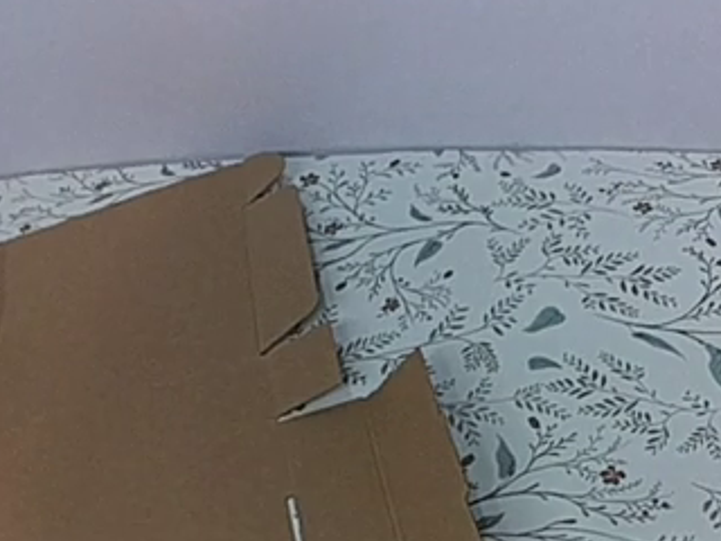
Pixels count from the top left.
### hey which is further back, the spot at (399, 5) or the spot at (323, 530)
the spot at (399, 5)

### Q: distance between the spot at (197, 260) and the spot at (399, 5) in meters?
0.273m

### What distance is the spot at (197, 260) from the camera at in meters?
0.662m

### How far off is the spot at (354, 242) from the spot at (282, 192) in meters?
0.093m

